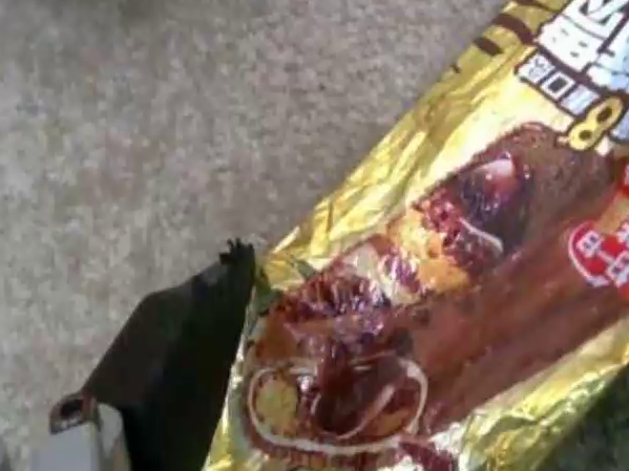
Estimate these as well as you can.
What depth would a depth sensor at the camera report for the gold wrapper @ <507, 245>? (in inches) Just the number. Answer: 4.2
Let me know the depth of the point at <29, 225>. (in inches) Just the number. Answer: 6.1
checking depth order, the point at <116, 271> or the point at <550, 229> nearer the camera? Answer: point at <550, 229>
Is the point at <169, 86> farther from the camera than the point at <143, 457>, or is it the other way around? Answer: point at <169, 86>
